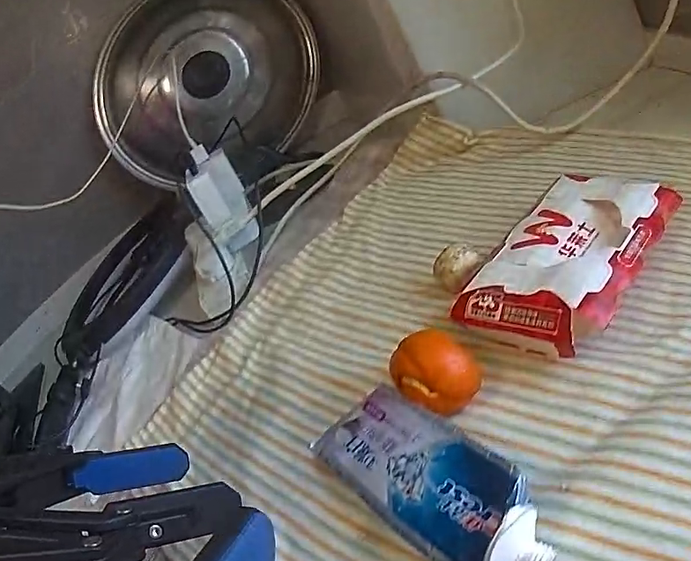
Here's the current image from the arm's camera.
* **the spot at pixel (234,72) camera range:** 66.6 centimetres.
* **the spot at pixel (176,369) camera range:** 47.5 centimetres.
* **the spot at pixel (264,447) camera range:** 33.4 centimetres.
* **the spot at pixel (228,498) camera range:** 19.6 centimetres.
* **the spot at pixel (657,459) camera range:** 19.7 centimetres.
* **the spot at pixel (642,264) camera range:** 27.5 centimetres.
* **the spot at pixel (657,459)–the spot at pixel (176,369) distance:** 40.3 centimetres.
